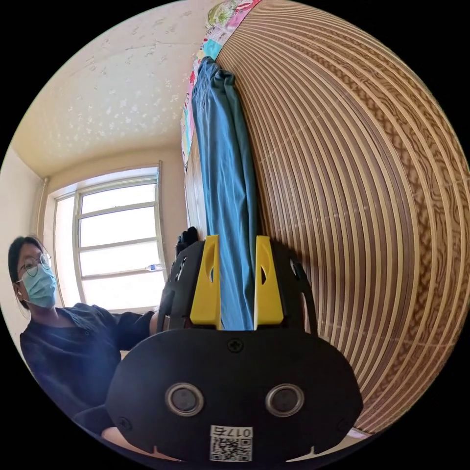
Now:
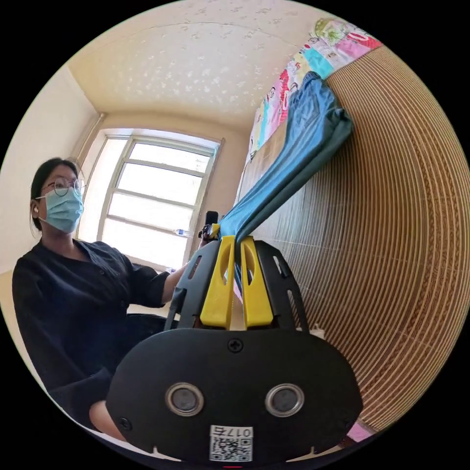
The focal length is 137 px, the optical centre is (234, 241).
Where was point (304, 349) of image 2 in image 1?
on the gripper
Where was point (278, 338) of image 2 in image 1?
on the gripper
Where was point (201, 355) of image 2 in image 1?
on the gripper
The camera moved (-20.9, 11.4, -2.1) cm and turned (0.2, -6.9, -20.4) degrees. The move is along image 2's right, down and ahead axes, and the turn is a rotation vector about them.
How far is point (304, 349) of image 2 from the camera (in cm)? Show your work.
Match in image 1: it moves with the camera, so can't triangulate
Depth by eye ≈ 4.1 cm
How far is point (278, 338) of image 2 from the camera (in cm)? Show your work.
Match in image 1: it moves with the camera, so can't triangulate
Depth by eye ≈ 4.6 cm
